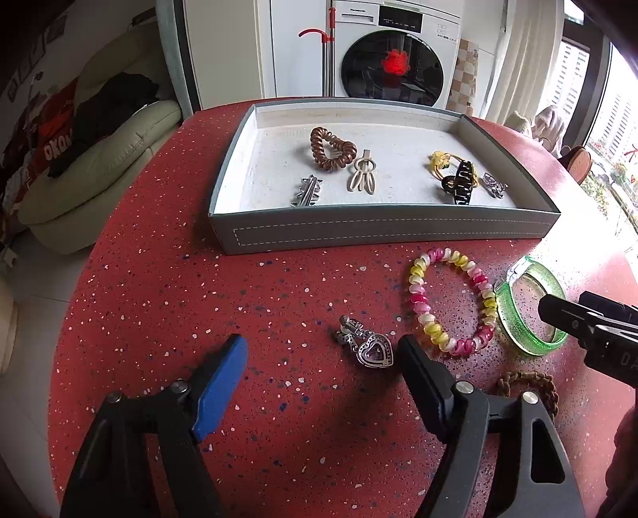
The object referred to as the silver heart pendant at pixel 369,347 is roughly 3.3 cm long.
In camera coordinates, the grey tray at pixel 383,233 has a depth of 15.1 cm.
